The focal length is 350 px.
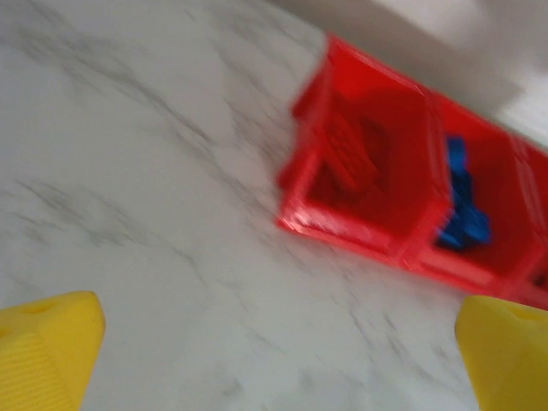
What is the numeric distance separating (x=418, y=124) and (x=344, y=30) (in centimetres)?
21.8

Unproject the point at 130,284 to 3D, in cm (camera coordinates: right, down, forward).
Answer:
(-9.9, 5.4, 24.1)

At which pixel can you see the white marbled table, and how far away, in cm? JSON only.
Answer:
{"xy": [152, 214], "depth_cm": 26.8}

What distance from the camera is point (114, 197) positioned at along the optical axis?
10.32 inches

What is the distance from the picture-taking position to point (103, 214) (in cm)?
25.4

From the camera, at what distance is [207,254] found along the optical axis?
10.72 inches

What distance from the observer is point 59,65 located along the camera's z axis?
0.948 feet

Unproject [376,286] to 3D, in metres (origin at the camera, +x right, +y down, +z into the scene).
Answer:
(0.095, 0.074, 0.324)

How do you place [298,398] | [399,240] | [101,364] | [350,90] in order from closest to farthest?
[101,364] < [298,398] < [399,240] < [350,90]

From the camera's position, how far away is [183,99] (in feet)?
1.064

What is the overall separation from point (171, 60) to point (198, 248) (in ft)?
0.623

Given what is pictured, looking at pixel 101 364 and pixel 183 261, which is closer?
pixel 101 364

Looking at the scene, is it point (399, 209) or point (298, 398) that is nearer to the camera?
point (298, 398)

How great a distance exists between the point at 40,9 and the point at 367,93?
0.309m

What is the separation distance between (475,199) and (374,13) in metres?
0.267

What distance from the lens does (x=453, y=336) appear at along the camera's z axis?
1.102 ft

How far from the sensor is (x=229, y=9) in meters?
0.403

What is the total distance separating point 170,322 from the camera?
0.794 ft
